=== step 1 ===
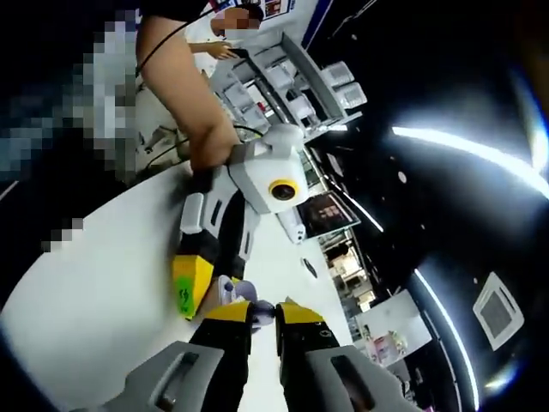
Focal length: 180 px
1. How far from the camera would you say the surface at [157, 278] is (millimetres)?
114 mm
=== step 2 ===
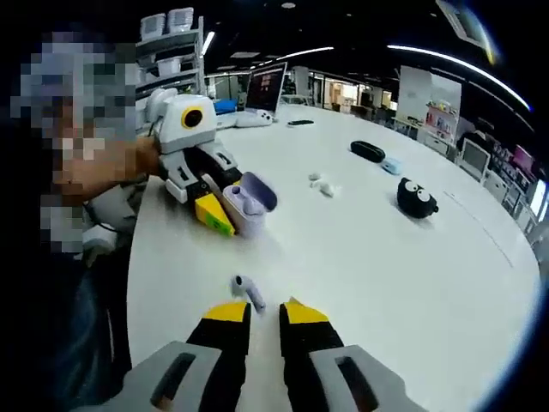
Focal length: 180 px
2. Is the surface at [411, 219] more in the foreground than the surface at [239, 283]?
no
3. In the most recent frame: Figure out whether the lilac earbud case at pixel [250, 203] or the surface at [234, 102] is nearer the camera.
the lilac earbud case at pixel [250, 203]
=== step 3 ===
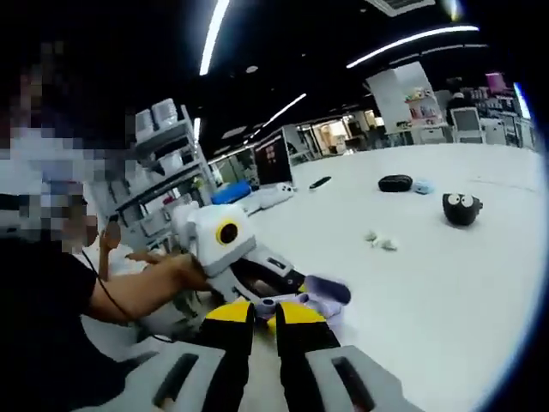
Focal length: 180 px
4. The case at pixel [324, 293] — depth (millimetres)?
144 mm
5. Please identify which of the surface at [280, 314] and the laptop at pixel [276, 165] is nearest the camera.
the surface at [280, 314]
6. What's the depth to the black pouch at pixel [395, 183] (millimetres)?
328 mm
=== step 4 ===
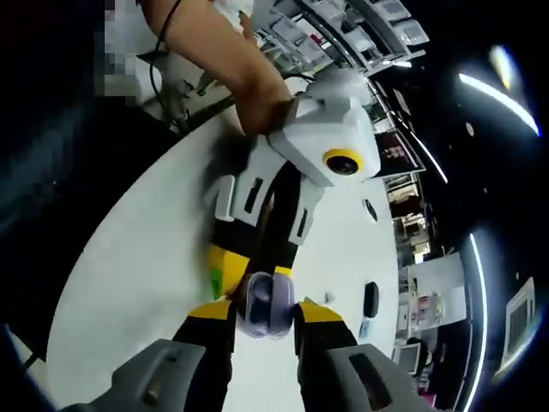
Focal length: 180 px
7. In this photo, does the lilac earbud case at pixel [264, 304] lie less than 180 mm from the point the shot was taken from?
yes
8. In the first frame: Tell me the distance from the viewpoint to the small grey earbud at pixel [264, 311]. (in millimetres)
113 mm
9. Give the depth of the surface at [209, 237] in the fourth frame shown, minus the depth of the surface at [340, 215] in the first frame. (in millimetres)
-573 mm
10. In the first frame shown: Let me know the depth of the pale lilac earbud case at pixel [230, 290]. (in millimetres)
136 mm
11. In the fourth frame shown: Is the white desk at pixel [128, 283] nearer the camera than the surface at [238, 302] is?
yes
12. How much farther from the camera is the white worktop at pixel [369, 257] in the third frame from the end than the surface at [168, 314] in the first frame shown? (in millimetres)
51 mm
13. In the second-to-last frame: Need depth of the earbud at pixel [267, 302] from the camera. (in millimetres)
119 mm
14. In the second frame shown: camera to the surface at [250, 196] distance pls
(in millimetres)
175 mm
